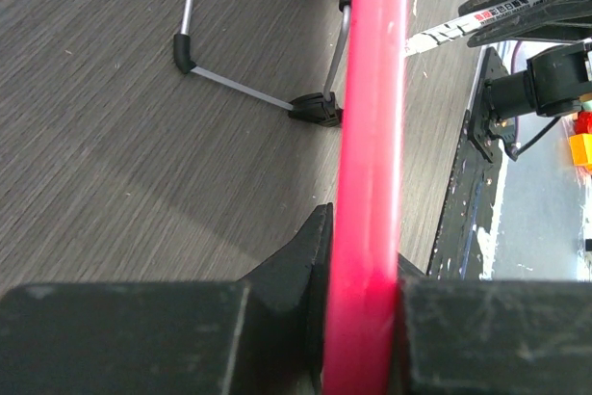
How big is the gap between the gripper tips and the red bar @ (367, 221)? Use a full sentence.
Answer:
Measured from the fingertips, the red bar @ (367, 221) is 0.084 meters away.
